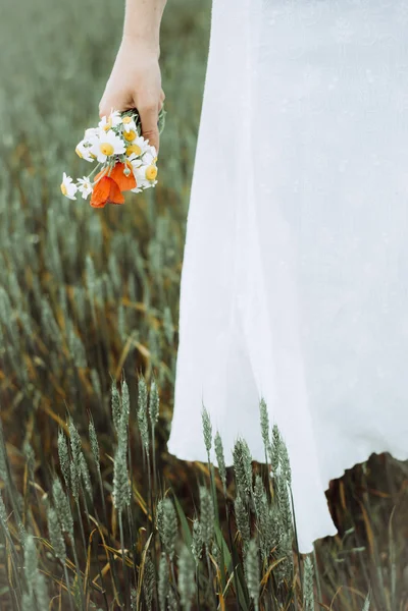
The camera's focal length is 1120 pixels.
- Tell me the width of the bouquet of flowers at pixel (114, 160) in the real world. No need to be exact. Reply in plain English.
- roughly 0.1 m
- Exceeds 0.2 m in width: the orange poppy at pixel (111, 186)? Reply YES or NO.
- NO
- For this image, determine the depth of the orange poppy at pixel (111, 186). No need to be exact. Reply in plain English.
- About 1.5 m from the camera.
